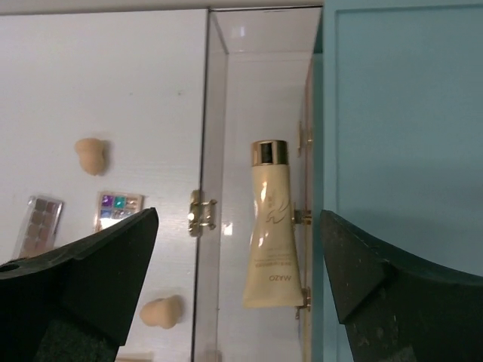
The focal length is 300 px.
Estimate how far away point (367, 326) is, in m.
0.090
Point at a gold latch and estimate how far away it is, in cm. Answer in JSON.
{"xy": [201, 210], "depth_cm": 24.0}
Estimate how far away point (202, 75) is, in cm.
47.0
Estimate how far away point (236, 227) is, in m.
0.435
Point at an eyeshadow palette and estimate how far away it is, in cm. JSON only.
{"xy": [35, 240], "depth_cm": 45.9}
